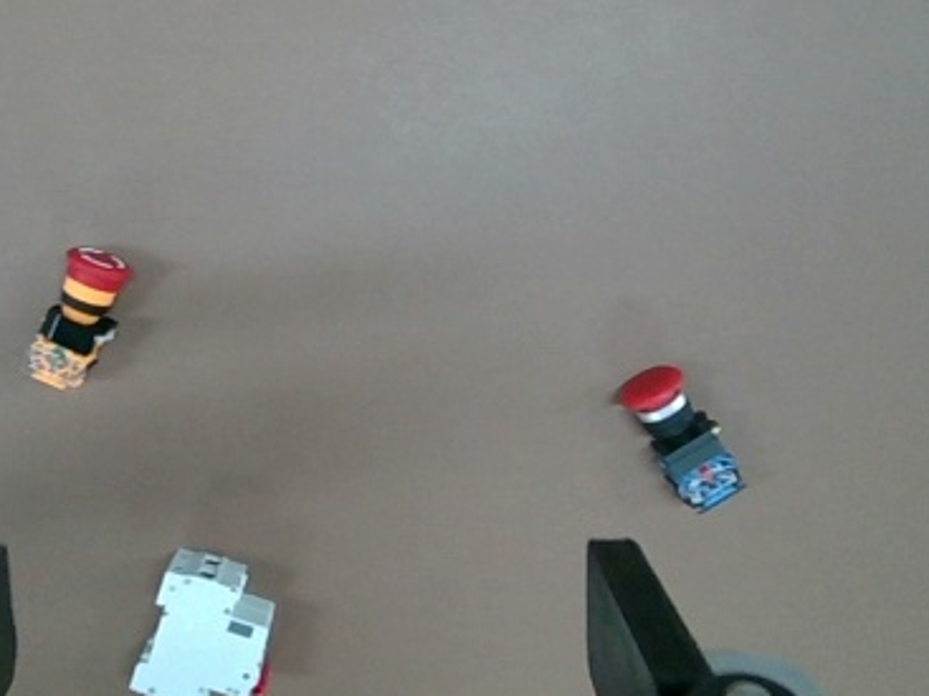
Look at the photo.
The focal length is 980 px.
how far left right up down to get on the white breaker
I need it in mm.

Left by 73 millimetres and down by 235 millimetres.

With 200 millimetres more along my pointing direction, would I still be short of the white breaker?

Yes.

